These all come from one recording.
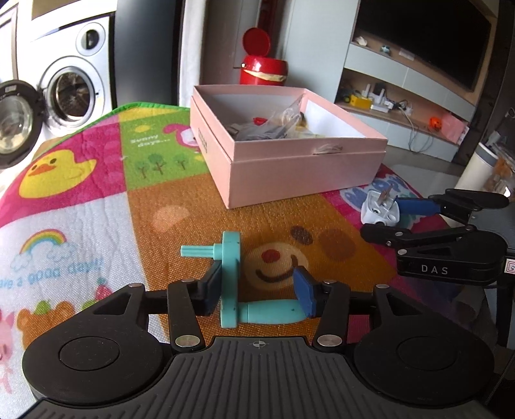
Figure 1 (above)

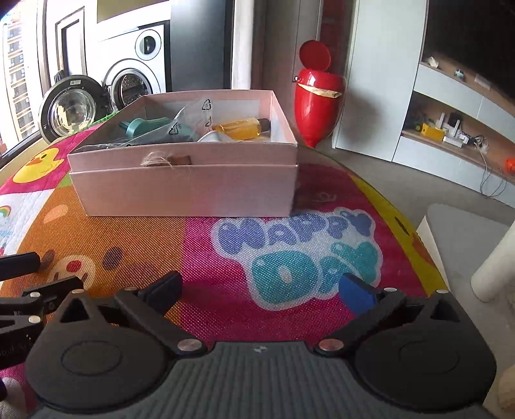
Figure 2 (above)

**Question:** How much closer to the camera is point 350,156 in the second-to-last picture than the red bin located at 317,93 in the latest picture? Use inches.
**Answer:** 29.5 in

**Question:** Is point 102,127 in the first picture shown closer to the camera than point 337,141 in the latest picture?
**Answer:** yes

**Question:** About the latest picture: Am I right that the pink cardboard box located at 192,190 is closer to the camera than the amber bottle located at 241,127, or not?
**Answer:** yes

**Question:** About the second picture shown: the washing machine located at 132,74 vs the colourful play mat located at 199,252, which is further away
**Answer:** the washing machine

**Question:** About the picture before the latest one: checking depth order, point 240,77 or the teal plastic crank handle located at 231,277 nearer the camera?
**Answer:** the teal plastic crank handle located at 231,277

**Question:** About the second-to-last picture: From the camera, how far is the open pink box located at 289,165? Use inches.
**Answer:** around 8.5 in

